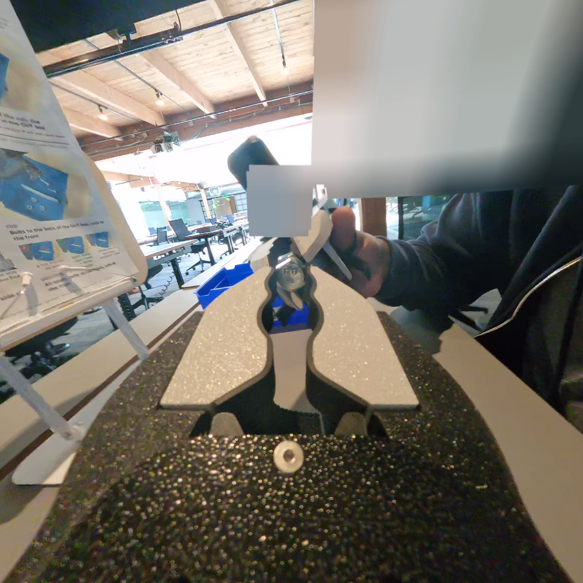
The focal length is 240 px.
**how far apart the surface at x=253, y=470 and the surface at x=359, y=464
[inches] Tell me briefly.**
The distance of the surface at x=253, y=470 from the surface at x=359, y=464 is about 0.8 in.

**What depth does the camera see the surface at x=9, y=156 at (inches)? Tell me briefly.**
The surface at x=9, y=156 appears at a camera distance of 11.2 in.

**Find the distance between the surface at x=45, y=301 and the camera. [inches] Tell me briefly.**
The distance between the lens and the surface at x=45, y=301 is 11.2 in.

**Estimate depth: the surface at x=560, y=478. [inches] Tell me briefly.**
The surface at x=560, y=478 appears at a camera distance of 7.4 in.

